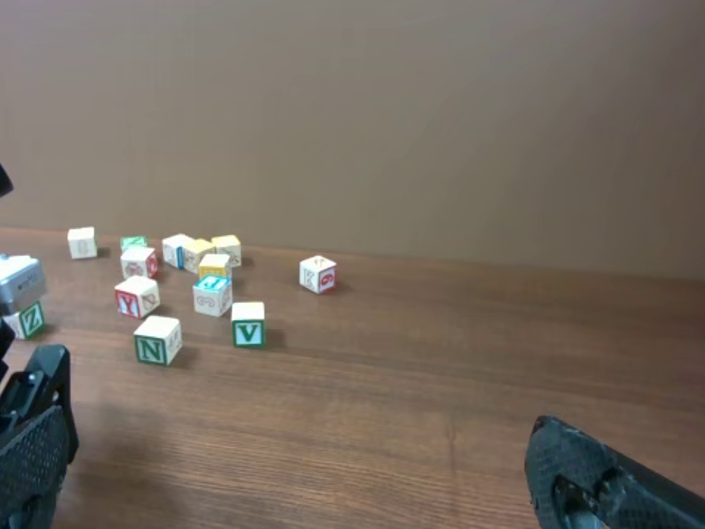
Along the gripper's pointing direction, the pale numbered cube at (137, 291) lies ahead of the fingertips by 35 centimetres.
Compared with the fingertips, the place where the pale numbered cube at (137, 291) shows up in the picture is higher.
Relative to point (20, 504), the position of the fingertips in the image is higher.
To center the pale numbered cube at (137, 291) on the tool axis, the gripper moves 16 centimetres to the left and 15 centimetres down.
